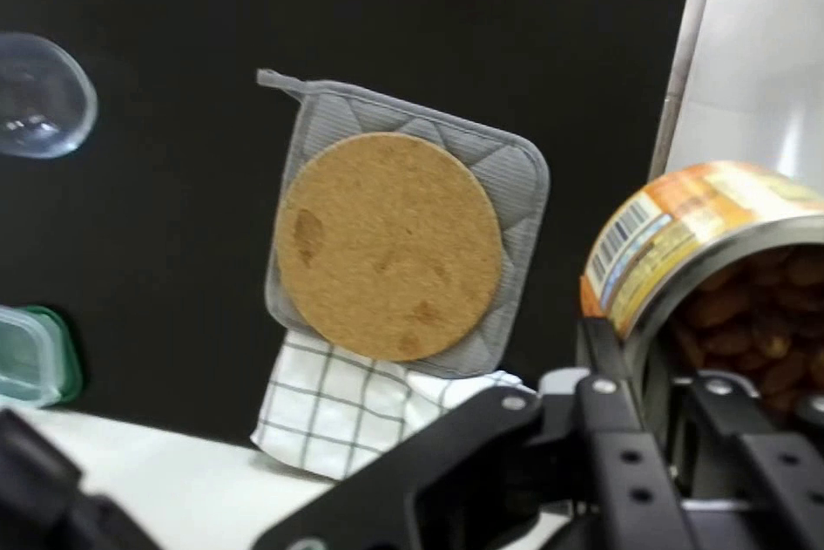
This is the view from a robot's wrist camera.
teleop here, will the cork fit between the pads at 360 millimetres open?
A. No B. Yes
B
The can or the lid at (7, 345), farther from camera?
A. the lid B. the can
A
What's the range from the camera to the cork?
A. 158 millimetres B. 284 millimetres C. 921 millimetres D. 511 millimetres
D
